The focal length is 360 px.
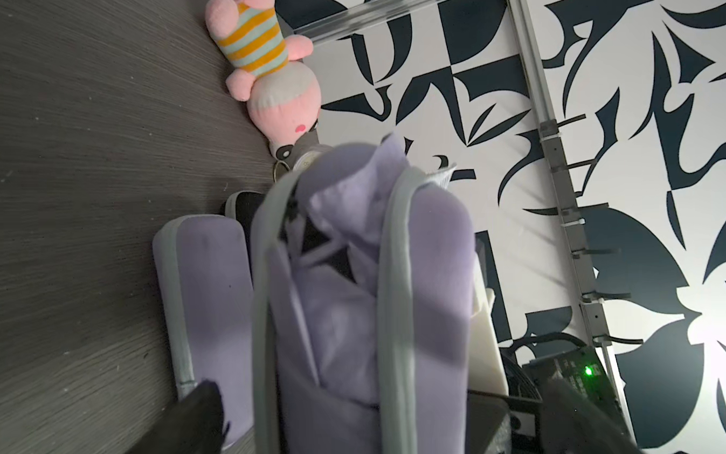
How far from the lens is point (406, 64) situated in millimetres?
753

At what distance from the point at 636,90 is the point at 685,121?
0.321ft

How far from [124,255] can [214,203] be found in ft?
0.392

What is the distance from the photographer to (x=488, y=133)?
28.27 inches

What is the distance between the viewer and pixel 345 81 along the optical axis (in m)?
0.789

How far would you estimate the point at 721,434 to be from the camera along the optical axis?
0.640m

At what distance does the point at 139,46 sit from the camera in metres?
0.328

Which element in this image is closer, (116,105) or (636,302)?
(116,105)

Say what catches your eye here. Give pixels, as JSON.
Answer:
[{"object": "lilac umbrella", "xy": [340, 310]}]

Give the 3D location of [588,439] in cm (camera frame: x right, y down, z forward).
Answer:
(4.6, 4.0, 7.5)

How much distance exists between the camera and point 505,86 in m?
0.703

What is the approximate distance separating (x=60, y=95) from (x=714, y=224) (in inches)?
36.15

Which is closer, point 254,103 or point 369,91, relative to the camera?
point 254,103

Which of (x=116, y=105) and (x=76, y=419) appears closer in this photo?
(x=76, y=419)

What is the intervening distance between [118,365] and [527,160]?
2.283ft

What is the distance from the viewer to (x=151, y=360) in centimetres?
29.0

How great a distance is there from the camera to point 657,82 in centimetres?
63.0

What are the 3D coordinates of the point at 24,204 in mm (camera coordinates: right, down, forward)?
(-202, -14, 224)
